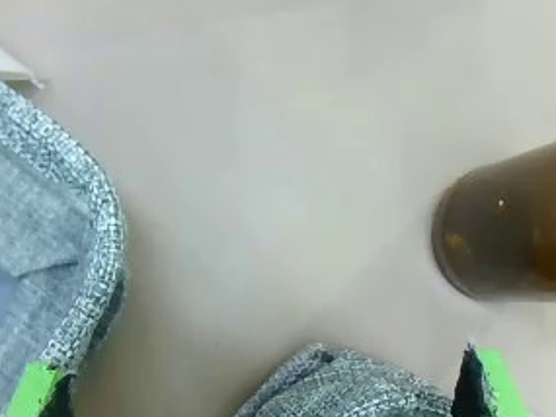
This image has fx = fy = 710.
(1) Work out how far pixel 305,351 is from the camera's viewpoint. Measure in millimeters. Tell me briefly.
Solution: The depth is 260 mm.
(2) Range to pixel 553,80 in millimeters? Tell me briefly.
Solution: 302 mm or so.
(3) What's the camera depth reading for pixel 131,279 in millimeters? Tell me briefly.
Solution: Estimated at 257 mm.
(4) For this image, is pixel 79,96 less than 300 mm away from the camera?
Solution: Yes
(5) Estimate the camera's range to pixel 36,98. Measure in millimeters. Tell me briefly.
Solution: I'd estimate 257 mm.
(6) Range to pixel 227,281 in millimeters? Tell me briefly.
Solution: 264 mm.
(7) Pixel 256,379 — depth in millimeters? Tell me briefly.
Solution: The camera is 262 mm from pixel 256,379.
